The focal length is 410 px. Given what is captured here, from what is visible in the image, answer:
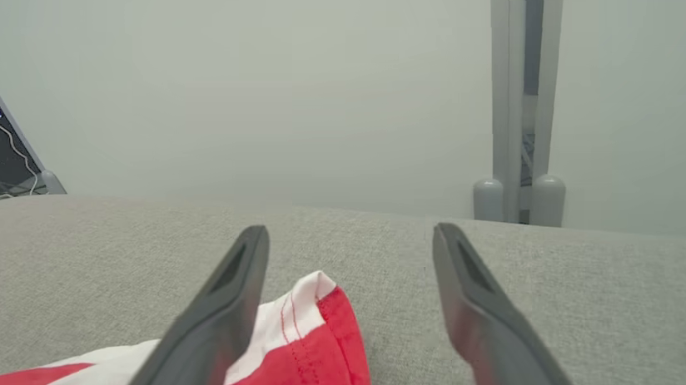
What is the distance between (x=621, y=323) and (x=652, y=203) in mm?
403

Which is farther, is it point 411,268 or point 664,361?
point 411,268

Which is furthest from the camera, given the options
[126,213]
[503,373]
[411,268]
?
[126,213]

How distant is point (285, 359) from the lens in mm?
160

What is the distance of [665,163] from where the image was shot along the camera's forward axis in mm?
461

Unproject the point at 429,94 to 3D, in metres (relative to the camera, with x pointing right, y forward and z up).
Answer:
(0.109, 0.519, 0.124)

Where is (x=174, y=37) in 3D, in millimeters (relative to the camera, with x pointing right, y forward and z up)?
(-254, 618, 233)

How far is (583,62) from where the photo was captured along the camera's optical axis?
44.4 cm

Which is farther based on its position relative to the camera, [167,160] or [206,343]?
[167,160]

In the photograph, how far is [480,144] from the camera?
53.1cm

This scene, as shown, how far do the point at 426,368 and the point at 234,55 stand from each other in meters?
0.538

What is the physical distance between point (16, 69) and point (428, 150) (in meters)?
0.815

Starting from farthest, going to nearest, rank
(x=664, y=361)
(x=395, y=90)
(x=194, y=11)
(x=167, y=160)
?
(x=167, y=160), (x=194, y=11), (x=395, y=90), (x=664, y=361)

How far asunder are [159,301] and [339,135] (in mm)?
397

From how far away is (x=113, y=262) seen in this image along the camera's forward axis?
0.302 metres

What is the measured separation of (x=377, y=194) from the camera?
63.2 centimetres

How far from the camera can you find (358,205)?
658mm

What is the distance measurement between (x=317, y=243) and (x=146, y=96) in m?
0.568

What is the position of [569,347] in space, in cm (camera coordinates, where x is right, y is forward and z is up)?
(9.7, 17.3, -6.7)

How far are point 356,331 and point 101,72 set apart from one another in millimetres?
747

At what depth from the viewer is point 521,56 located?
0.464m

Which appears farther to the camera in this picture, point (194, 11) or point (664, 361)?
point (194, 11)

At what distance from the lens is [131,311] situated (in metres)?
0.245
